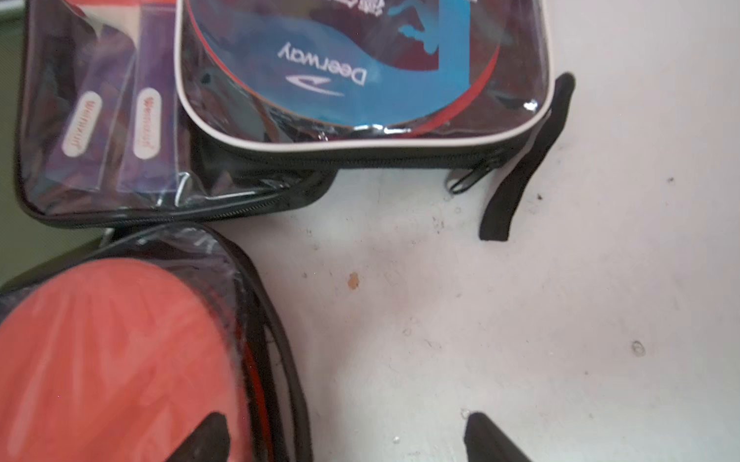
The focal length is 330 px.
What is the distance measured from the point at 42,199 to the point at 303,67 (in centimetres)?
14.2

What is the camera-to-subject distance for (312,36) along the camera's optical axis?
0.145 m

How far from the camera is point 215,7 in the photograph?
14.1 centimetres

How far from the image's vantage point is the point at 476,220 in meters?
0.171

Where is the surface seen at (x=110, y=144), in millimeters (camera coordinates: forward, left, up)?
(157, 130, 40)

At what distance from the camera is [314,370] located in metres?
0.164

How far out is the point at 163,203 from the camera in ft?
0.491

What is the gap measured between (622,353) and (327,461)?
141mm

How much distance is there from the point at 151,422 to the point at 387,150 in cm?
13.8

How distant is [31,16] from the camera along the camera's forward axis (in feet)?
0.559

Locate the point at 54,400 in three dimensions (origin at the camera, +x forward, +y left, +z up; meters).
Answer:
(0.126, 0.132, -0.066)

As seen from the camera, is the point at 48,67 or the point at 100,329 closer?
the point at 100,329

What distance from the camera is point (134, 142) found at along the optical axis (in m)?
0.155

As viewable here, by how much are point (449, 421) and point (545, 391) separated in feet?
0.145

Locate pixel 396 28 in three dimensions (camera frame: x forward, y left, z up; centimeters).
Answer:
(15.2, -1.1, 8.4)

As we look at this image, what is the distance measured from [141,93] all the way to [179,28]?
43 mm

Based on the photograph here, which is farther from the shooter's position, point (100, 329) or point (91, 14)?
point (91, 14)

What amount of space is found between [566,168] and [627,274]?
0.053 meters

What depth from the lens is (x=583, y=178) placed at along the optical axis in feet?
0.556

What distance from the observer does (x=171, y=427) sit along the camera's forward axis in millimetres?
116

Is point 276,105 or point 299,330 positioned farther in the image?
point 299,330
